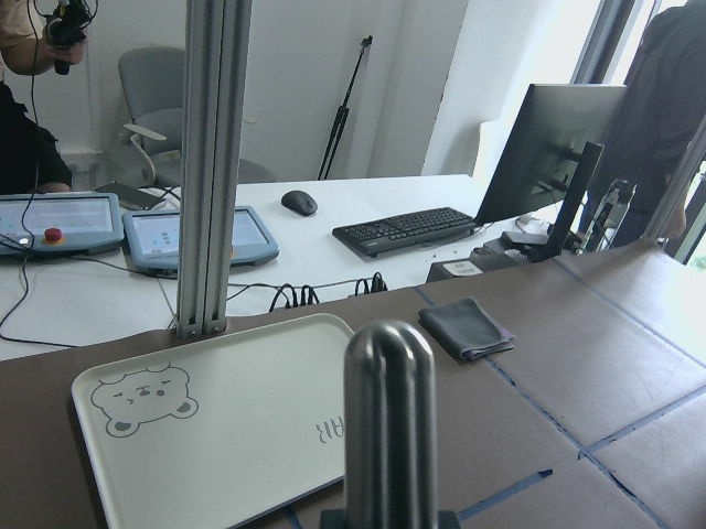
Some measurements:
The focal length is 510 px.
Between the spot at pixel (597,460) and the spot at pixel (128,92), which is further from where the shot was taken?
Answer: spot at pixel (128,92)
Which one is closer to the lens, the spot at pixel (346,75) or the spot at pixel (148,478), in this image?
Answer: spot at pixel (148,478)
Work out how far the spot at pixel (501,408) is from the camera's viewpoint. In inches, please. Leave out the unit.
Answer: 28.1
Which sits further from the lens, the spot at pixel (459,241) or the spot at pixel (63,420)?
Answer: spot at pixel (459,241)
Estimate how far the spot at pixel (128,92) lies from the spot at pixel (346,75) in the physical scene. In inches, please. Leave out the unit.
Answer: 48.3
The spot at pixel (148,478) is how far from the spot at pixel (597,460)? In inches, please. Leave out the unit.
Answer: 21.5
